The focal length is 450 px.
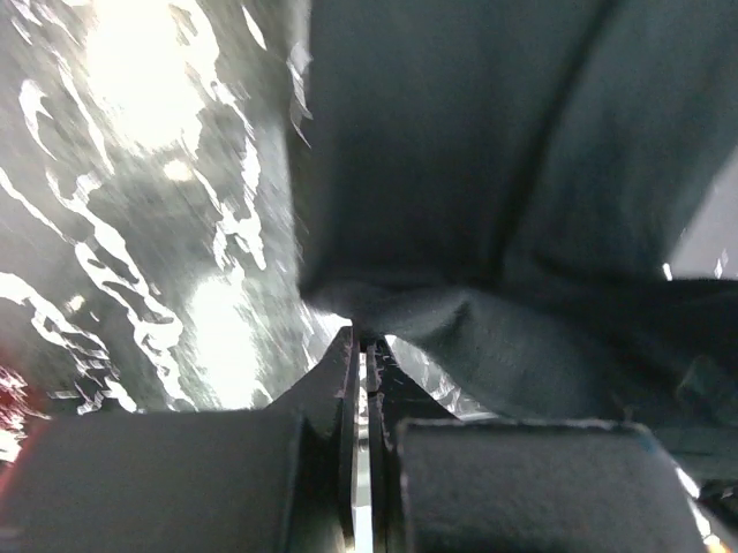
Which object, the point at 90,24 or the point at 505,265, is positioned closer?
the point at 90,24

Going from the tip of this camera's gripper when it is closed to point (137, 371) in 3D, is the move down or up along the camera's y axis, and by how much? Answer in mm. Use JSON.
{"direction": "down", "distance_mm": 39}

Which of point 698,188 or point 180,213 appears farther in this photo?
point 698,188

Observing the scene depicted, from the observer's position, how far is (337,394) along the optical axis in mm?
87

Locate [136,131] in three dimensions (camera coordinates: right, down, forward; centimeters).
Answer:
(-9.9, -6.3, 18.8)

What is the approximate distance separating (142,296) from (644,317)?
0.276 metres

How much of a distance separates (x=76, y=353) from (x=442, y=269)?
0.723ft

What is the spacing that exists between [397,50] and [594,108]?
99 millimetres

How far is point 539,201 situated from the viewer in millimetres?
236

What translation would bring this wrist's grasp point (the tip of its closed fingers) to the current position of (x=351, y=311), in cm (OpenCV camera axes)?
(-1.0, -0.1, 11.6)

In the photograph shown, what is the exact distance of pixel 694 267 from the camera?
30.2 centimetres

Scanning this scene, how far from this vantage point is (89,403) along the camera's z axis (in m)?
0.296

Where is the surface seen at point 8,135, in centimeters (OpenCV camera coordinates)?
(-14.6, -5.9, 18.0)

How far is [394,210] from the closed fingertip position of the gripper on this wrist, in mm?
97

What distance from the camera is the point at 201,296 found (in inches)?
9.94

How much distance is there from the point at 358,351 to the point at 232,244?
5.52 inches

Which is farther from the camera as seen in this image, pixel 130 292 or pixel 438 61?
pixel 130 292

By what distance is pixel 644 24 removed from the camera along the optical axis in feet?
0.612

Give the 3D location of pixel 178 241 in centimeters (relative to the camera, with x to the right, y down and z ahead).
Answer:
(-9.7, -2.0, 22.7)

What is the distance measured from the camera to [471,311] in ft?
0.802

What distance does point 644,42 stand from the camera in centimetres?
19.1

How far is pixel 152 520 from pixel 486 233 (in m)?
0.232

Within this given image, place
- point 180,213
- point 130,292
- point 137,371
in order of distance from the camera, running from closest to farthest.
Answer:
point 180,213
point 130,292
point 137,371

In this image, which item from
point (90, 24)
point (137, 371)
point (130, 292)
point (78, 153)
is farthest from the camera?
point (137, 371)

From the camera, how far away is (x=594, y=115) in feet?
0.688

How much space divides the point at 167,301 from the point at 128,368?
0.213 ft

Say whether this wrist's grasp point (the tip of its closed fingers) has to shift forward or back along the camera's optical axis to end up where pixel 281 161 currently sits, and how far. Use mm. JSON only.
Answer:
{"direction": "forward", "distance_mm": 59}
